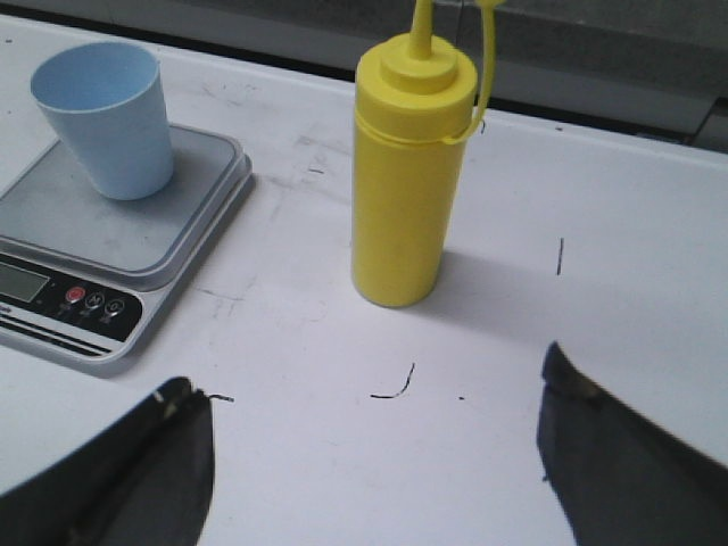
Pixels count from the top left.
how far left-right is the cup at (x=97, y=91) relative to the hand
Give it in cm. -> left: 18.3 cm
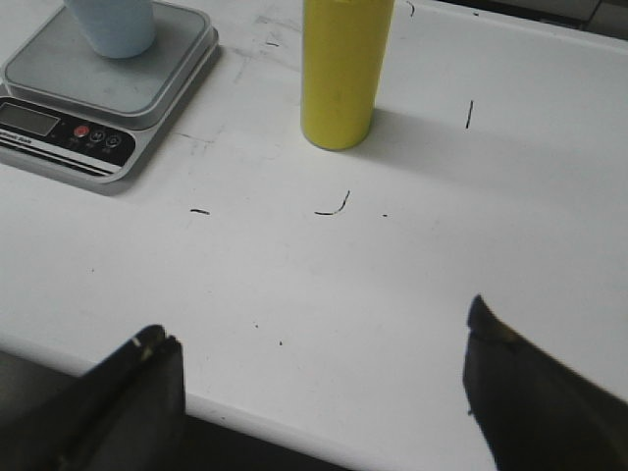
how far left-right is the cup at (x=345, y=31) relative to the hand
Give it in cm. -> right: 1.8 cm
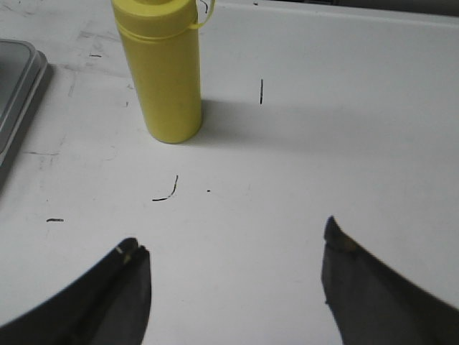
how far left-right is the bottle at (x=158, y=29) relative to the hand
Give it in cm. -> left: 5.2 cm
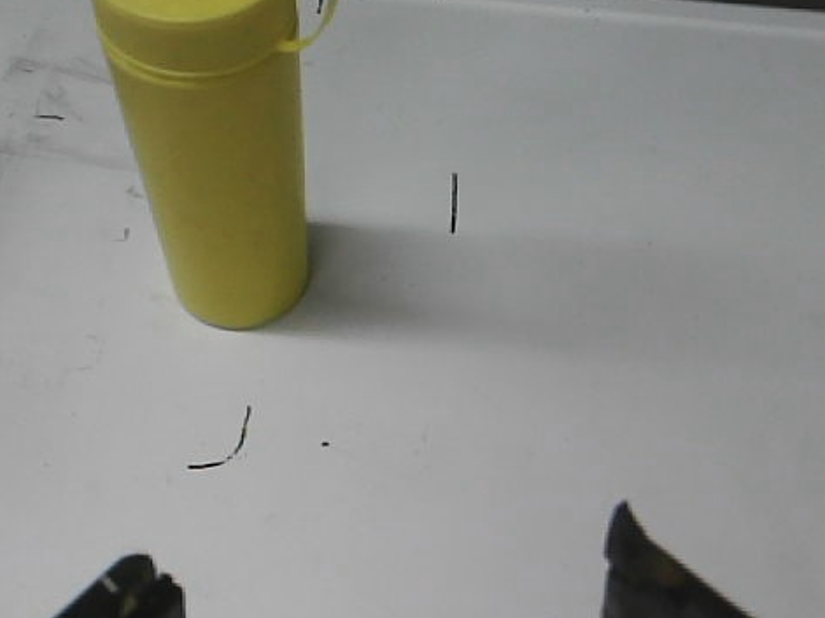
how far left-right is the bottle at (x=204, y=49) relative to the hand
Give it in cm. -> left: 5.3 cm
